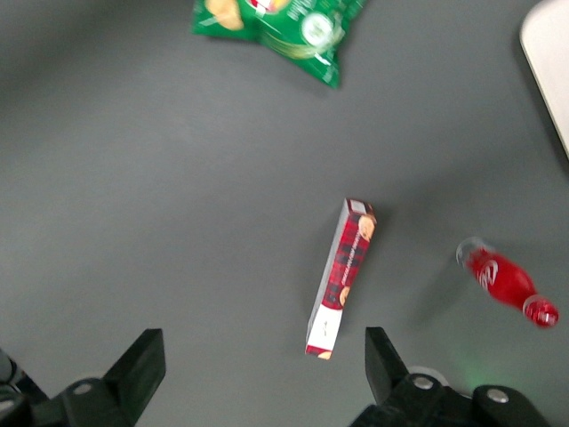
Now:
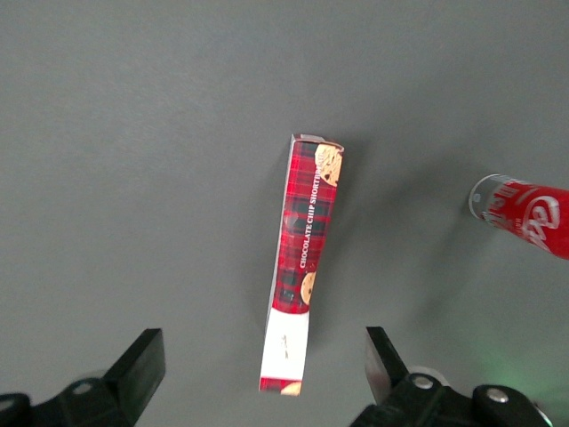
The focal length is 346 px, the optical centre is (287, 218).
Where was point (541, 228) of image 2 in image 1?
[487, 281]
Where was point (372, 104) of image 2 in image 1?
[398, 185]
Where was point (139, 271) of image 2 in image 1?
[235, 269]
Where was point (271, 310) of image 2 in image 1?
[320, 305]
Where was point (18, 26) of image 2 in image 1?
[194, 121]
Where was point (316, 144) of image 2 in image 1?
[360, 215]
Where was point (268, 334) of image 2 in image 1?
[316, 320]
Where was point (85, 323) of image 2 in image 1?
[196, 297]
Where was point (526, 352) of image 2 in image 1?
[488, 361]
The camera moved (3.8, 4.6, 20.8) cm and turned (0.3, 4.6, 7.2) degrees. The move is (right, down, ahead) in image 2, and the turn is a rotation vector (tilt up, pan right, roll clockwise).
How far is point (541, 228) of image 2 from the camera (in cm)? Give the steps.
In image 1: (487, 281)
Lens distortion: small
With the camera's turn undone = (487, 281) rotated by (-0.3, -4.6, -7.2) degrees = (458, 257)
Parallax in x = 458 - 541 = -83 px
Pixels from centre = 458 - 287 = 171 px
Depth = (focal length * move right - pixels from centre * move ahead) / parallax = (346 * 3.8 - 171 * 20.8) / (-83) = (1314.8 - 3556.8) / (-83) = -2242 / (-83) = 27.0 cm
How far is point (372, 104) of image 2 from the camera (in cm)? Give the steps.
In image 1: (398, 185)
Lens distortion: small
With the camera's turn undone = (398, 185) rotated by (-0.3, -4.6, -7.2) degrees = (363, 176)
Parallax in y = 176 - 104 = 72 px
Pixels from centre = 176 - 218 = -42 px
Depth = (focal length * move down - pixels from centre * move ahead) / parallax = (346 * 4.6 - (-42) * 20.8) / 72 = (1591.6 - (-873.6)) / 72 = 2465.2 / 72 = 34.2 cm
